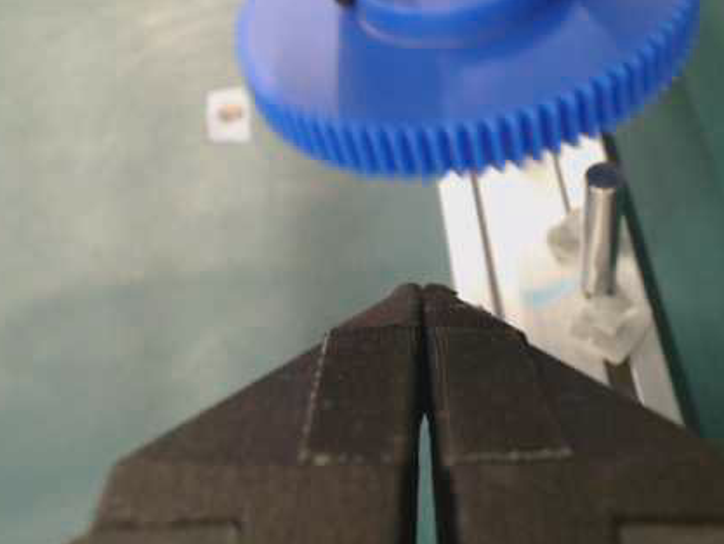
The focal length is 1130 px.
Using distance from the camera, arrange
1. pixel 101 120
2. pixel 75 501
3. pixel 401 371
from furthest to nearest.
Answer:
pixel 101 120
pixel 75 501
pixel 401 371

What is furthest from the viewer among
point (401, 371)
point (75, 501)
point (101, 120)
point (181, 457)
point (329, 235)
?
point (101, 120)

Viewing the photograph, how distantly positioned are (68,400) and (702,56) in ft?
0.906

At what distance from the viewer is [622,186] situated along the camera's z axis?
310 millimetres

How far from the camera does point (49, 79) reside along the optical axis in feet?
1.614

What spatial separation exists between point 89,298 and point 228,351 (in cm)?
6.0

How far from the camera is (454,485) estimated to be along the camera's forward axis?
0.094 meters

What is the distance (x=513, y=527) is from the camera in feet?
0.277

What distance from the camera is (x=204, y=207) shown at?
43.4cm

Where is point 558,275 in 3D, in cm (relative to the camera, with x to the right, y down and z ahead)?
(6.4, 0.1, 36.8)

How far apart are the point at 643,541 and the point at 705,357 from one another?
29.8cm

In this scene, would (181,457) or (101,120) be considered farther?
(101,120)

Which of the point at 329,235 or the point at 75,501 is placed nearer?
the point at 75,501

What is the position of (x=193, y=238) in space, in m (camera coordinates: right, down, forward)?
(-0.063, -0.012, 0.425)

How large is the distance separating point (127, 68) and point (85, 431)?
17.8 cm

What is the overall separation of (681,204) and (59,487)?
0.772 feet

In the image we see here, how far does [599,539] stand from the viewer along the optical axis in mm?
81

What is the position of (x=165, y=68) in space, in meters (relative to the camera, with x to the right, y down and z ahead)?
(-0.083, -0.086, 0.486)

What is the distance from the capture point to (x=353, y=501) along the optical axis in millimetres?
91

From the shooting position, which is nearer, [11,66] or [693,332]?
[693,332]

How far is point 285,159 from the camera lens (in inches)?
17.48

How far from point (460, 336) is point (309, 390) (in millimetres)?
23

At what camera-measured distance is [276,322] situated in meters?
0.396
